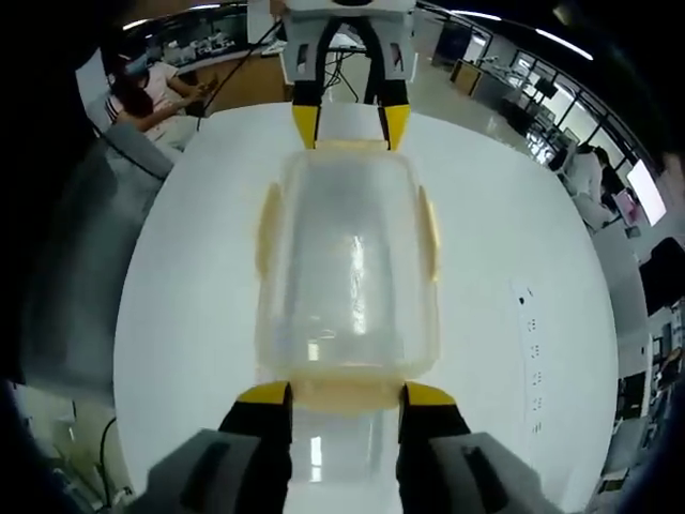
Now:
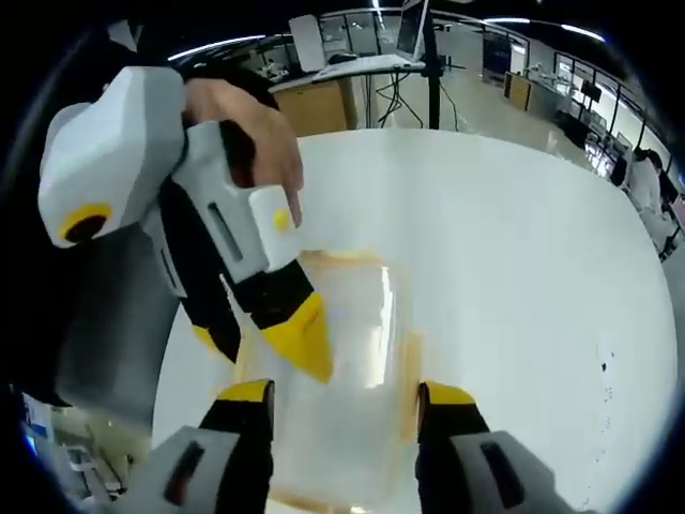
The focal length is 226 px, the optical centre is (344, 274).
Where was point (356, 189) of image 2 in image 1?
[292, 152]
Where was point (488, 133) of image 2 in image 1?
[425, 112]
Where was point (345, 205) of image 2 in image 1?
[281, 165]
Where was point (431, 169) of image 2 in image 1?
[359, 138]
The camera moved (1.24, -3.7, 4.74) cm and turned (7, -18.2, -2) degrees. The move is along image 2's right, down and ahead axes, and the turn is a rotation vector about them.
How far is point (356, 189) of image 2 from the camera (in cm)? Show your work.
Same point in image 1: (292, 152)
Lens distortion: too large to triangulate
Depth ≈ 31.5 cm
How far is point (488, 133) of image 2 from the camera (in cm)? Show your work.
Same point in image 1: (425, 112)
Lens distortion: too large to triangulate
Depth ≈ 187.6 cm
